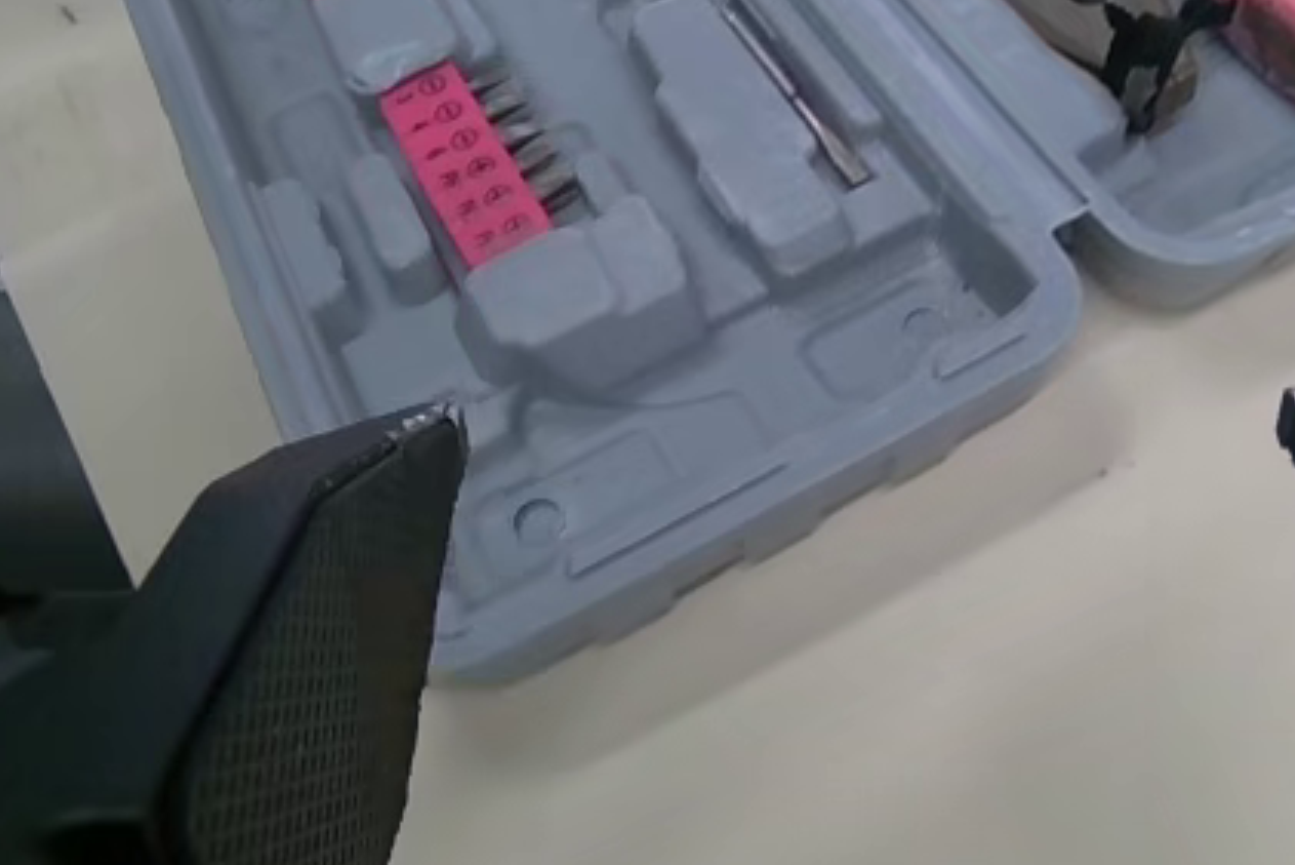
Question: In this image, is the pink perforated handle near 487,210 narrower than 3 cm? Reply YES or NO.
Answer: YES

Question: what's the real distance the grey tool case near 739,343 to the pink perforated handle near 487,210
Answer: 5.0 cm

